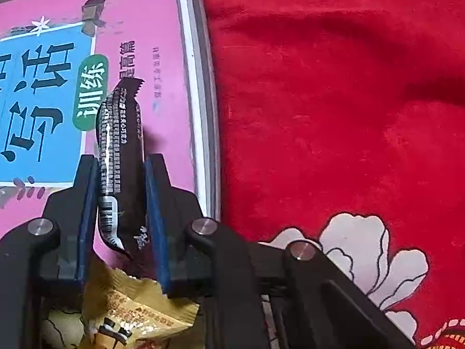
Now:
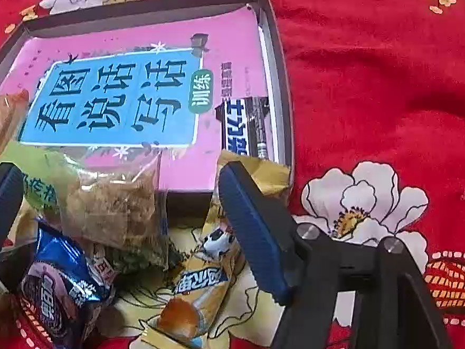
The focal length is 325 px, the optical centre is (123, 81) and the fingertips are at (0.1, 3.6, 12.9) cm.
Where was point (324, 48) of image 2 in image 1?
[278, 12]
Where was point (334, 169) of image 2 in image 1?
[293, 230]
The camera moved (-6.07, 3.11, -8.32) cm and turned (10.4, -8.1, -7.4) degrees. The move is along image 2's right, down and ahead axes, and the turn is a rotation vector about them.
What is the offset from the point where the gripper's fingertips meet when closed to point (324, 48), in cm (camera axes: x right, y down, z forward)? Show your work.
Match in image 1: (278, 12)
Lens distortion: large, but it mostly cancels out here
Without the rotation = (278, 12) rotated by (-10.4, 8.1, 7.4) degrees = (340, 94)
Parallax in y = 94 - 48 = 46 px
Pixels from centre = 94 - 81 = 13 px
Depth = (focal length * move down - pixels from centre * move ahead) / parallax = (325 * 3.11 - 13 * (-8.32)) / 46 = (1010.75 - (-108.16)) / 46 = 1118.91 / 46 = 24.3 cm
Right of the camera ~ 17.6 cm
Down from the camera ~ -2.8 cm
Offset = (right, down, depth) - fingertips = (17.6, -2.8, 24.3) - (0.1, 3.6, 12.9) = (17.5, -6.4, 11.4) cm
Between the fingers? no
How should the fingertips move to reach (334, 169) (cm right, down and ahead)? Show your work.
Match in image 1: (293, 230)
Lens distortion: large, but it mostly cancels out here
Without the rotation = (293, 230) rotated by (-10.4, 8.1, 7.4) degrees = (353, 358)
Parallax in y = 358 - 169 = 189 px
Pixels from centre = 358 - 81 = 277 px
Depth = (focal length * move down - pixels from centre * move ahead) / parallax = (325 * 3.11 - 277 * (-8.32)) / 189 = (1010.75 - (-2304.64)) / 189 = 3315.39 / 189 = 17.5 cm
Right of the camera ~ 13.9 cm
Down from the camera ~ 5.8 cm
Offset = (right, down, depth) - fingertips = (13.9, 5.8, 17.5) - (0.1, 3.6, 12.9) = (13.8, 2.2, 4.6) cm
Between the fingers? no
